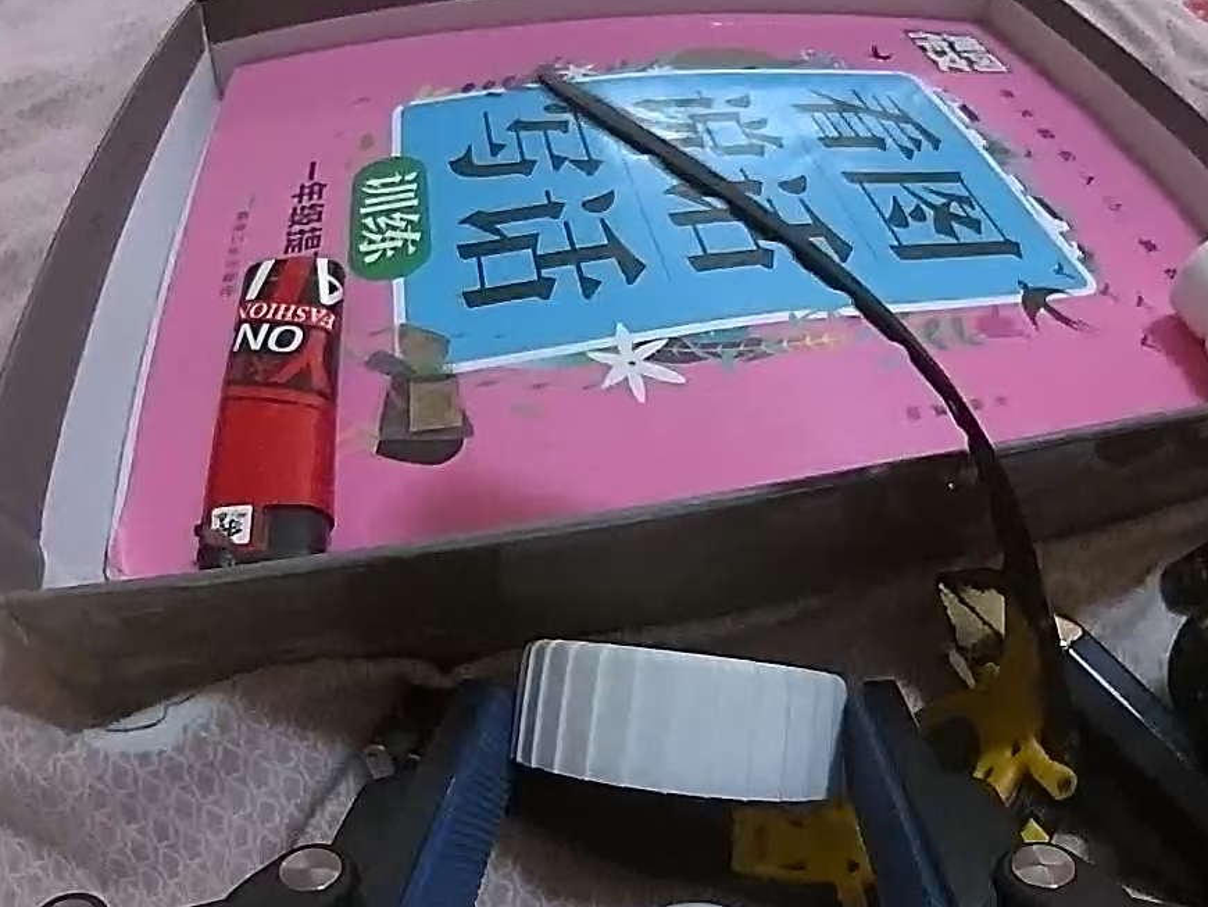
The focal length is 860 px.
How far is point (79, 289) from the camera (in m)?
0.148
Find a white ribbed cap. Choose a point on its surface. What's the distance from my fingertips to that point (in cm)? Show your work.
Where the fingertips would meet: at (684, 704), depth: about 13.1 cm
White ribbed cap: at (672, 722), depth: about 10.5 cm
Ahead = object depth - fingertip depth = 10.5 - 13.1 = -2.6 cm
Right of the fingertips: about -0.1 cm
Down from the fingertips: about -0.4 cm
Straight-line distance = sqrt(ahead^2 + right^2 + down^2) = sqrt((-2.6)^2 + (-0.1)^2 + (-0.4)^2) = 2.6 cm
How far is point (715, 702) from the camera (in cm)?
10.6
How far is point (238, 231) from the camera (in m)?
0.188
